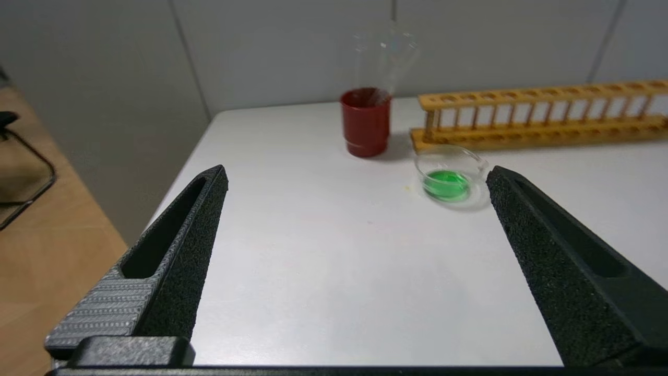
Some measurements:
real length of the red cup:
11 centimeters
the red cup width:
7 centimeters
the red cup located at (365, 115)–the wooden rack located at (564, 128) distance:
31 centimeters
